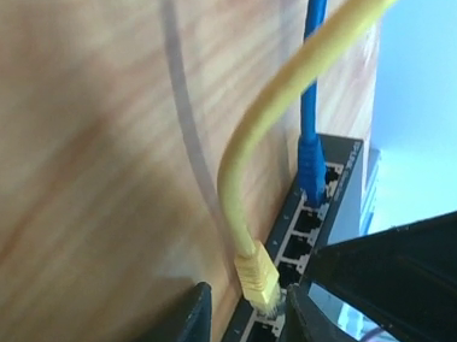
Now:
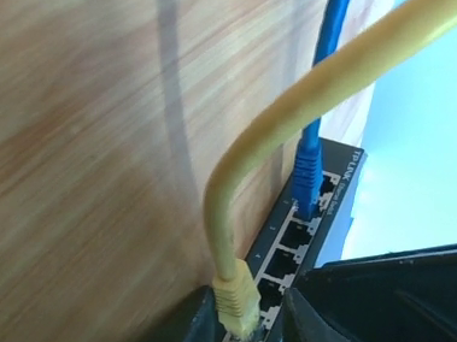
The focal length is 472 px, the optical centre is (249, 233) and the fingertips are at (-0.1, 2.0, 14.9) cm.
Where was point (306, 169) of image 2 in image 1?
[309, 160]
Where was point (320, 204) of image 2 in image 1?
[326, 192]
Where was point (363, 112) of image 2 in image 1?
[366, 111]
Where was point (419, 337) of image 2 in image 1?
[423, 295]
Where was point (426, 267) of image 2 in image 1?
[421, 232]
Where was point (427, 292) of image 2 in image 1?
[424, 253]
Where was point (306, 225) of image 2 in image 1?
[316, 212]
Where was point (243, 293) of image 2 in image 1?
[263, 270]
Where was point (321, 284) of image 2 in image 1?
[331, 260]
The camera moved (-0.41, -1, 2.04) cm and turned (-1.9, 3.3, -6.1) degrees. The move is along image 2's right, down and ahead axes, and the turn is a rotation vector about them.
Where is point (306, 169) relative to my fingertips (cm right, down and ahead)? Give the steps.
Match in image 1: (309, 160)
Lens distortion: small
Without the rotation = (309, 160) rotated by (1.9, -3.3, 6.1) degrees = (290, 150)
Parallax in y = 150 - 169 = -19 px
Pixels from centre = 150 - 233 = -83 px
Depth = (focal length · move down - pixels from centre · move ahead) / parallax = (472 · (-1) - (-83) · 2.04) / (-19) = (-472 - (-169.32)) / (-19) = -302.68 / (-19) = 15.9 cm
Right of the camera = (x - centre x) · depth / focal length = (306 - 249) · 15.9 / 472 = 1.9 cm
Down from the camera = (y - centre y) · depth / focal length = (169 - 233) · 15.9 / 472 = -2.2 cm
Offset = (right, down, depth) - fingertips = (1.9, -2.2, 15.9) - (-0.1, 2.0, 14.9) = (2.0, -4.2, 1.0) cm
Between the fingers? no
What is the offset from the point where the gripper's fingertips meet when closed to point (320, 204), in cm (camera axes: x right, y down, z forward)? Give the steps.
Match in image 1: (326, 192)
Lens distortion: small
Without the rotation = (326, 192) rotated by (1.9, -3.3, 6.1) degrees = (303, 184)
Parallax in y = 184 - 204 = -20 px
Pixels from centre = 184 - 233 = -49 px
Depth = (focal length · move down - pixels from centre · move ahead) / parallax = (472 · (-1) - (-49) · 2.04) / (-20) = (-472 - (-99.96)) / (-20) = -372.04 / (-20) = 18.6 cm
Right of the camera = (x - centre x) · depth / focal length = (320 - 249) · 18.6 / 472 = 2.8 cm
Down from the camera = (y - centre y) · depth / focal length = (204 - 233) · 18.6 / 472 = -1.1 cm
Offset = (right, down, depth) - fingertips = (2.8, -1.1, 18.6) - (-0.1, 2.0, 14.9) = (2.9, -3.1, 3.7) cm
Between the fingers? no
